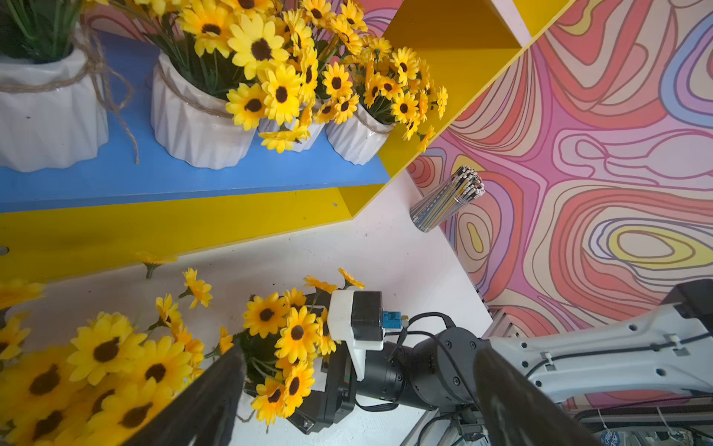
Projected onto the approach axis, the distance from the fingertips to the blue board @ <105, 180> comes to 0.132m.
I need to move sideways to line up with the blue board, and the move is 0.206m left.
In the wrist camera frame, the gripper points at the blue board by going up.
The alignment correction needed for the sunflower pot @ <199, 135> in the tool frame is 0.143m left and 0.050m up.
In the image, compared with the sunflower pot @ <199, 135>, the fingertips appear lower.
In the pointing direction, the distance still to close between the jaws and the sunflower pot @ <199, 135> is 0.170m.
